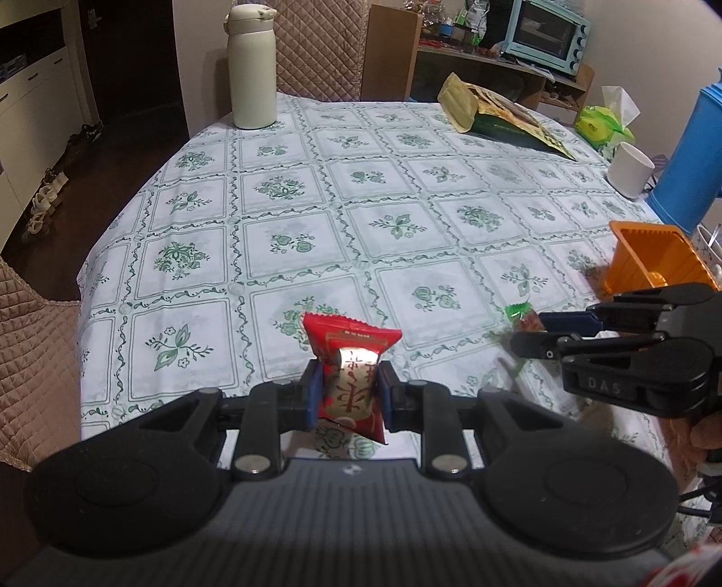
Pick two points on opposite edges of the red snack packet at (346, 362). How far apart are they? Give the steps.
Real size ≈ 4.9 cm
Endpoints: (337, 423), (353, 319)
Apparent size = sqrt((353 - 337)^2 + (423 - 319)^2) = 105 px
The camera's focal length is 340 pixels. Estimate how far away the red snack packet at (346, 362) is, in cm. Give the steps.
Depth = focal length * real size / apparent size = 340 * 4.9 / 105 = 15.9 cm
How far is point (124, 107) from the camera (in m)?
2.05
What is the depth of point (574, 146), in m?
0.55
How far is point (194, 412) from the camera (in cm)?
7.8
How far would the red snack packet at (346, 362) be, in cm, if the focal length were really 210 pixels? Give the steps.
Depth = focal length * real size / apparent size = 210 * 4.9 / 105 = 9.8 cm
